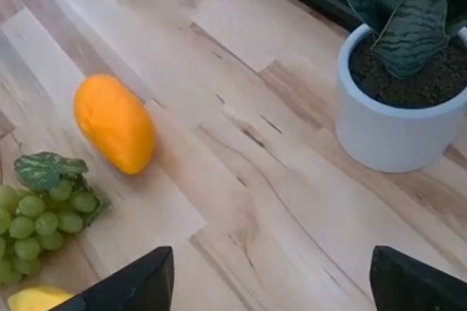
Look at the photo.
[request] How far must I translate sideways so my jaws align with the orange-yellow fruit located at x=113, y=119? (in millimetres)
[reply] About 115 millimetres left.
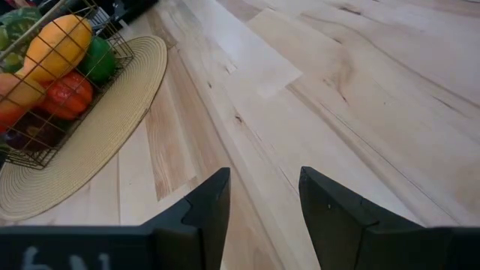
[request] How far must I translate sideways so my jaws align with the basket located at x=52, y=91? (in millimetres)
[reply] About 289 millimetres left.
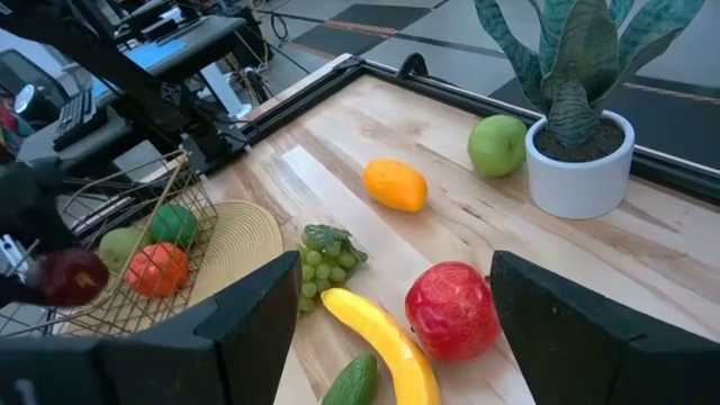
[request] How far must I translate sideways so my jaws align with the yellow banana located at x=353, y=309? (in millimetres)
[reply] About 21 millimetres left.
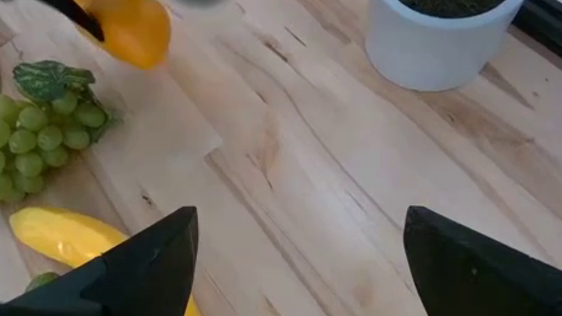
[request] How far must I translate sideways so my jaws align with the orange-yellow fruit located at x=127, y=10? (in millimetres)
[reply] About 106 millimetres left.
